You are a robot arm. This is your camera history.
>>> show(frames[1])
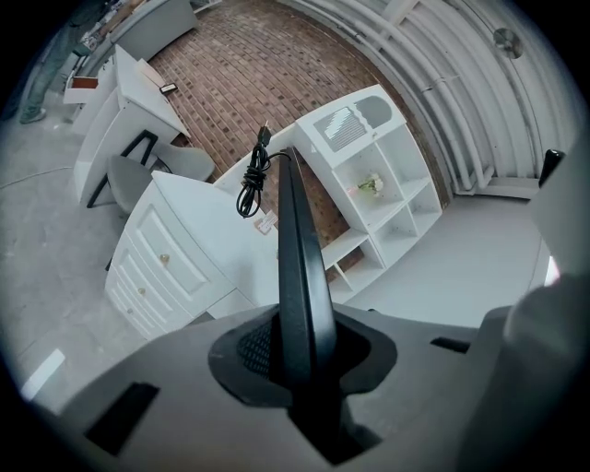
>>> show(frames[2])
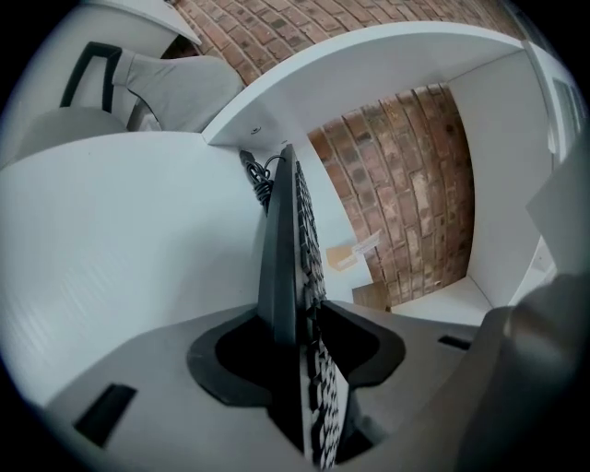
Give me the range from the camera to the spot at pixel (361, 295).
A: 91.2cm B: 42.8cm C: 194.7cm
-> B
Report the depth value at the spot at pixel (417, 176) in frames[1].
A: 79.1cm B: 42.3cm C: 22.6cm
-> A
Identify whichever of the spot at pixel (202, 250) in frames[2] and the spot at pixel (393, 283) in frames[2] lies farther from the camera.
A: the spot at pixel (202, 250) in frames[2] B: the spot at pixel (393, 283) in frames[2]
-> B
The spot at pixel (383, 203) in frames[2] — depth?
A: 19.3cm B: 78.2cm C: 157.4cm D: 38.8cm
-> D
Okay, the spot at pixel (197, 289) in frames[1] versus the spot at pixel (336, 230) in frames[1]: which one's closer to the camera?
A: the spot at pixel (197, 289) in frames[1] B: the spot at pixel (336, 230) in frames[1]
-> A
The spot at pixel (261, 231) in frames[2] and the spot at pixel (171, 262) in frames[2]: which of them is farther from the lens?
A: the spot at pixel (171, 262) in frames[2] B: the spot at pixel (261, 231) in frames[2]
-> B
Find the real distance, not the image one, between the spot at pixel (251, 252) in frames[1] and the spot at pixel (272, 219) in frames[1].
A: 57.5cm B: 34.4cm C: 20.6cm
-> B
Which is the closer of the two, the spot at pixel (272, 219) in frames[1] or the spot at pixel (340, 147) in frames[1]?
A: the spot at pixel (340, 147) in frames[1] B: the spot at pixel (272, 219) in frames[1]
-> A
